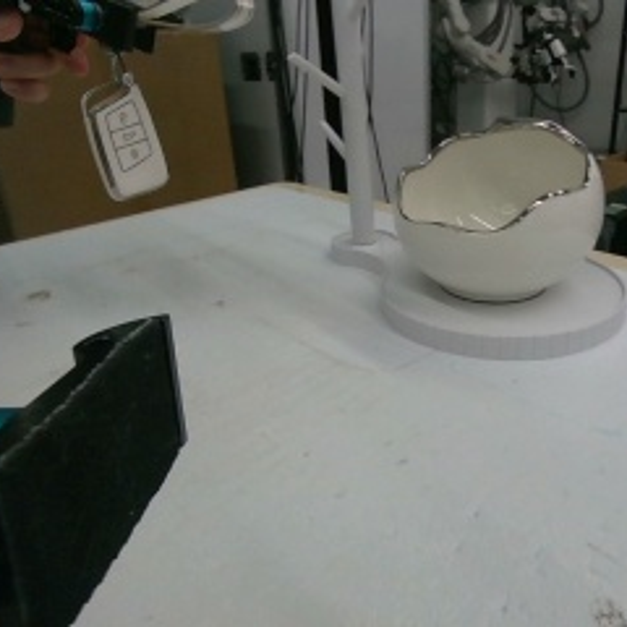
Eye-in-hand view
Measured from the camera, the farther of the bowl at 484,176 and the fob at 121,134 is the bowl.
